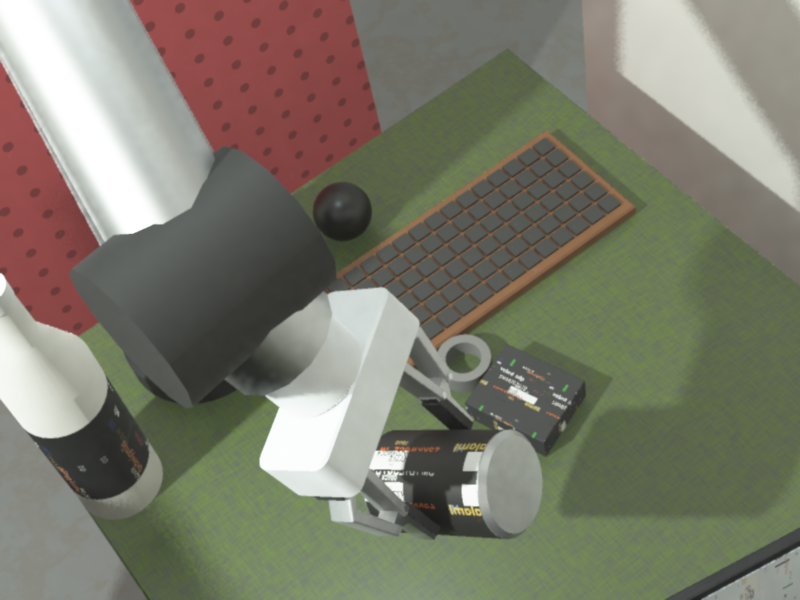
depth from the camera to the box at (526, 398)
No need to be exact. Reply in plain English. About 115 centimetres from the camera.
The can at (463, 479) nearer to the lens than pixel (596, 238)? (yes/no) Yes.
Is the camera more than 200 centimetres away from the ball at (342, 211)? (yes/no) No.
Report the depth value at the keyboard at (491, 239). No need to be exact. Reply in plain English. Around 127 centimetres.
